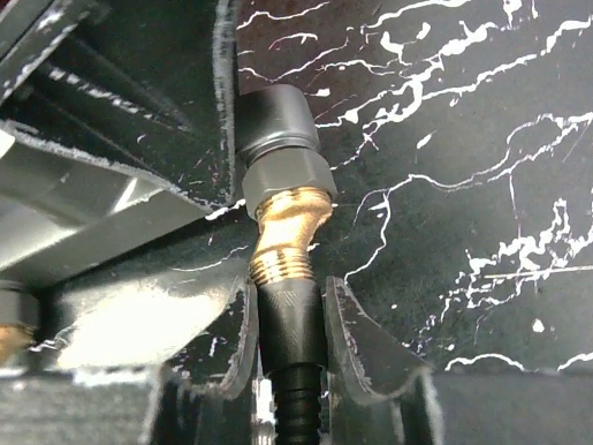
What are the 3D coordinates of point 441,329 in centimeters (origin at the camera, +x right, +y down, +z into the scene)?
(6.5, 4.7, 19.8)

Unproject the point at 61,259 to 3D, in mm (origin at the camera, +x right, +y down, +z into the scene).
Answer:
(-101, 16, 194)

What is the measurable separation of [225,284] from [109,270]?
2.27 inches

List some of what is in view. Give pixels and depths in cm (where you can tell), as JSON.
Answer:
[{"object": "brass thread", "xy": [284, 240]}, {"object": "thin black hose", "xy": [297, 431], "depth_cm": 11.5}]

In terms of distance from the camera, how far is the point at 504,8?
0.825 ft

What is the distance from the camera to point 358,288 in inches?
8.16

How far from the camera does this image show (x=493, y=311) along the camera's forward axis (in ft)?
0.65

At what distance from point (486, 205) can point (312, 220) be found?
0.11 meters

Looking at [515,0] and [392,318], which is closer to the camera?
[392,318]

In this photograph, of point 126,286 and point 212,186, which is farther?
point 126,286

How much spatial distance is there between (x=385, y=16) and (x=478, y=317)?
172 mm

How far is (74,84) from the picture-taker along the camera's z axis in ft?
0.37

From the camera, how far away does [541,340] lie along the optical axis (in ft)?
0.63

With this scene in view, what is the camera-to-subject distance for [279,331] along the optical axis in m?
0.13

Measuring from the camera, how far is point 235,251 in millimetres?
218

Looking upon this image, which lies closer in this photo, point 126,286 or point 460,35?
point 126,286

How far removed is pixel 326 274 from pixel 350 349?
4.83 inches

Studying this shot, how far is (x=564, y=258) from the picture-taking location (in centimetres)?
20.4
